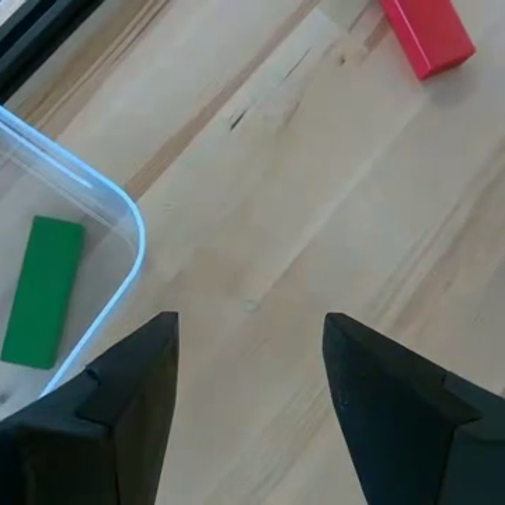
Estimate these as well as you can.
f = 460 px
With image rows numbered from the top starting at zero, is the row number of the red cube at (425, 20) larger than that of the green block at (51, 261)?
No
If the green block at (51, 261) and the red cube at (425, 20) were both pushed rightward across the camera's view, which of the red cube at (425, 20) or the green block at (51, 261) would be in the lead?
The red cube
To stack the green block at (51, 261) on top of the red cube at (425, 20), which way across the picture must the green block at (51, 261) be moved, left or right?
Right
